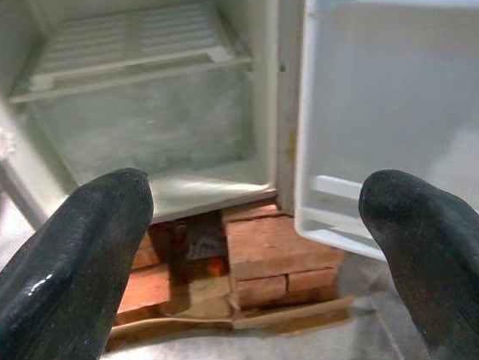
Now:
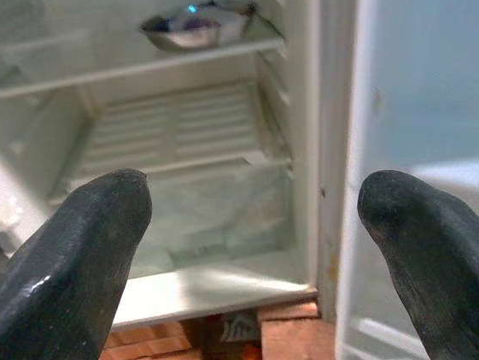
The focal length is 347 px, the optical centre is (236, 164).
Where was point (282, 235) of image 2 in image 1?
[242, 144]
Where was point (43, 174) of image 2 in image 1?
[2, 71]
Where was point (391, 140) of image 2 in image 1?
out of view
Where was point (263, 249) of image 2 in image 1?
[225, 159]
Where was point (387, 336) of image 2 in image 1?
[339, 190]
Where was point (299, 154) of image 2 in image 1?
[258, 49]
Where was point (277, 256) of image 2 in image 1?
[238, 165]
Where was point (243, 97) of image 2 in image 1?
[202, 12]
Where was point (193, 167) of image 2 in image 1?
[158, 64]
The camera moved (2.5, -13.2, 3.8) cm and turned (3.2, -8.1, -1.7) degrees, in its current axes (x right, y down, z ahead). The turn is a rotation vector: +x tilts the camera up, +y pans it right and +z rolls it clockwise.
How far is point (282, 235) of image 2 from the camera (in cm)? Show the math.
Same point in image 1: (242, 144)
Lens distortion: small
Without the rotation = (242, 144) rotated by (-3.2, 8.1, 1.7) degrees = (292, 164)
Shift in y = 164 − 235 = -71 px
Pixels from centre = 164 − 164 = 0 px
Depth = (focal length × move down − pixels from centre × move ahead) ÷ shift = (347 × (-13.2) − 0 × 3.8) ÷ (-71) = (-4580.4 − 0) ÷ (-71) = -4580.4 ÷ (-71) = 64.5 cm
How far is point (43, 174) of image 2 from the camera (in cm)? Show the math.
Same point in image 1: (2, 71)
Lens distortion: small
Without the rotation = (2, 71) rotated by (-3.2, 8.1, 1.7) degrees = (72, 92)
Shift in y = 92 − 174 = -82 px
Pixels from centre = 92 − 164 = -72 px
Depth = (focal length × move down − pixels from centre × move ahead) ÷ shift = (347 × (-13.2) − (-72) × 3.8) ÷ (-82) = (-4580.4 − (-273.6)) ÷ (-82) = -4306.8 ÷ (-82) = 52.5 cm
